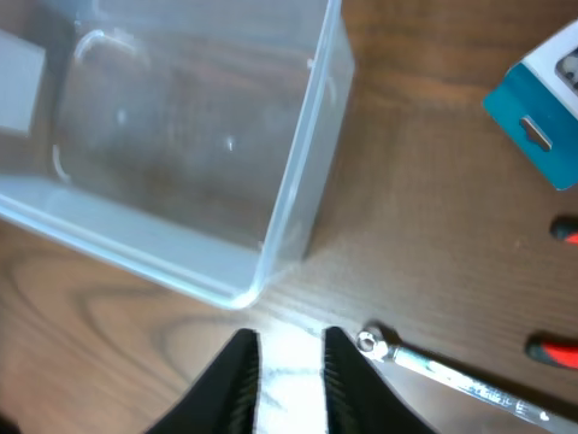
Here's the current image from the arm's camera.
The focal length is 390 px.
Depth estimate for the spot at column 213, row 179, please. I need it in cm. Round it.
Approximately 32 cm
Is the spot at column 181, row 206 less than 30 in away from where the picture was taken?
Yep
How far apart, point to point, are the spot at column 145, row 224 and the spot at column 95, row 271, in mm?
Approximately 77 mm
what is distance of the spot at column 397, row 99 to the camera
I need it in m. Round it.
Approximately 0.27 m
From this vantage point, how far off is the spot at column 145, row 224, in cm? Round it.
Approximately 34 cm
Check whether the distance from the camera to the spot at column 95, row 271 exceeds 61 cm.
Nope
